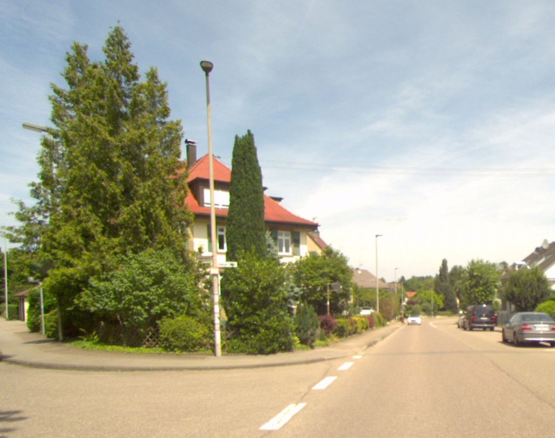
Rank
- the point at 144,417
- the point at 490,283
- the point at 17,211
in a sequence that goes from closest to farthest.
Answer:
1. the point at 144,417
2. the point at 17,211
3. the point at 490,283

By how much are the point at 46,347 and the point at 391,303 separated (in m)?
41.7

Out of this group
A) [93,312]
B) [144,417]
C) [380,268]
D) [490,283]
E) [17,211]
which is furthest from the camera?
[490,283]

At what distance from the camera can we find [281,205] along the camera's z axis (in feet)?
125

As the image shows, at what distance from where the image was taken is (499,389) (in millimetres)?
8197

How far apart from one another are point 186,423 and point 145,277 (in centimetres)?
962

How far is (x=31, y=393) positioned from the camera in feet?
37.0

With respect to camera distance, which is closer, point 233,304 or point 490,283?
point 233,304

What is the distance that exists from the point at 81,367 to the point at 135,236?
6.15 metres

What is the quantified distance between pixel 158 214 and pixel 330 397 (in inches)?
493

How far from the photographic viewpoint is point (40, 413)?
9087 millimetres

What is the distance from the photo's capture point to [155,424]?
24.7 ft

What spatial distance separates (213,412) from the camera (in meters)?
8.19

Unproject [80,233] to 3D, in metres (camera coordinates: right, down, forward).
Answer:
(-6.18, 0.72, 18.66)

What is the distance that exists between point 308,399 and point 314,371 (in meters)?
4.23

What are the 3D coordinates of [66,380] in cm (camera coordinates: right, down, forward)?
(-494, 404, 1303)

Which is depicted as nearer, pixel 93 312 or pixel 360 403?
pixel 360 403

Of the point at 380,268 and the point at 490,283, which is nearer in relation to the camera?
the point at 380,268

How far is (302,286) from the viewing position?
76.4 feet

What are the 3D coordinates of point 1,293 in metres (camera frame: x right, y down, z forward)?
(-29.70, 9.38, 64.43)

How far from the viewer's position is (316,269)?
74.2 feet

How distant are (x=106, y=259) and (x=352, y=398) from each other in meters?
11.6

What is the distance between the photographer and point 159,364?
14256 millimetres
